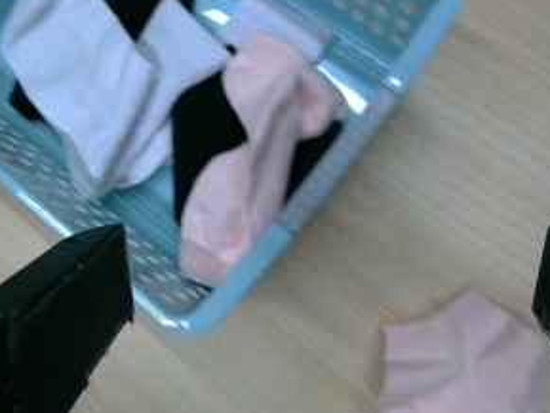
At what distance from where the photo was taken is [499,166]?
0.25 meters

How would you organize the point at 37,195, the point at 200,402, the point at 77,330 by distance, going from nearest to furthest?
1. the point at 77,330
2. the point at 37,195
3. the point at 200,402

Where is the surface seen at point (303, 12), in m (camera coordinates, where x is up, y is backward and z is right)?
(0.133, -0.283, 0.020)

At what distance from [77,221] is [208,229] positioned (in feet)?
0.23

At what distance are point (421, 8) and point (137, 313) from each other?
0.24 meters

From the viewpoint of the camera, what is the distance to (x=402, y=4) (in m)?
0.22

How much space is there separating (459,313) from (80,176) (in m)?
0.24

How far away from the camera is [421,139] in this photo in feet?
0.86

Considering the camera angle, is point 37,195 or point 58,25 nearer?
point 37,195

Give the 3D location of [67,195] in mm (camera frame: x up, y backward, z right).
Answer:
(6, -234, -115)

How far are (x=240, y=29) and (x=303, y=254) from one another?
0.16 metres

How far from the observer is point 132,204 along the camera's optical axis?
0.915 feet

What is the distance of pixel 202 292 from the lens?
0.24 meters

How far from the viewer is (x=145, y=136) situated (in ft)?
0.87

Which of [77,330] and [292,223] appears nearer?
[77,330]

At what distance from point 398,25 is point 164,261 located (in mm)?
195

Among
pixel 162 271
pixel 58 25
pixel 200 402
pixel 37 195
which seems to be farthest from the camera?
pixel 58 25

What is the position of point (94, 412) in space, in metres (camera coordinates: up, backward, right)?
(-0.129, -0.261, -0.113)

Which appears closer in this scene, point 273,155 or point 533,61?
point 273,155

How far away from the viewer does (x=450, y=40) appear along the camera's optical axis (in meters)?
0.27

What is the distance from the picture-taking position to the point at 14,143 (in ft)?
0.84

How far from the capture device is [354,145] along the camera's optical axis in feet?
0.60

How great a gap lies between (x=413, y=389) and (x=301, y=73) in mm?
195
